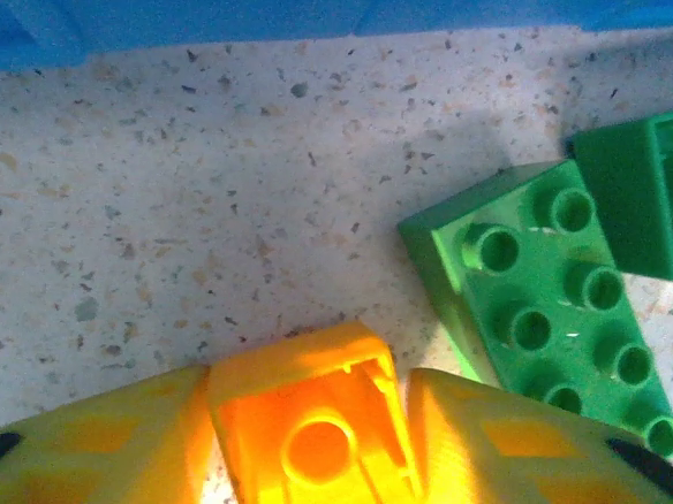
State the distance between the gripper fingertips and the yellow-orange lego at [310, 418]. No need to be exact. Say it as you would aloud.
Two centimetres

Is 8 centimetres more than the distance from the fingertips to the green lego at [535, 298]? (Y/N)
Y

